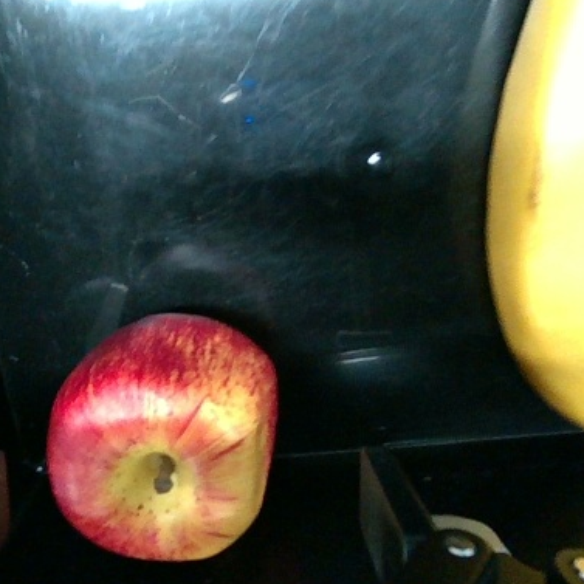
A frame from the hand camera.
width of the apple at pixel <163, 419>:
6.5 centimetres
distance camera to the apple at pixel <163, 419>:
16.2 centimetres
